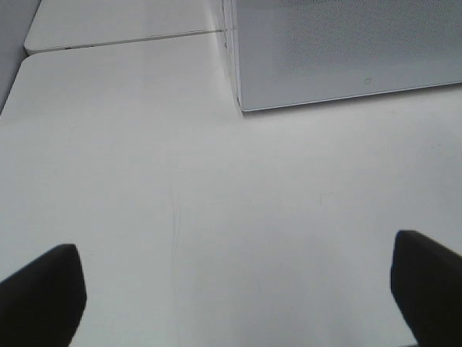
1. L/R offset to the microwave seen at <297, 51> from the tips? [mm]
right: 74 millimeters
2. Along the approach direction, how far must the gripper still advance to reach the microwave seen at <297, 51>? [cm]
37.5 centimeters
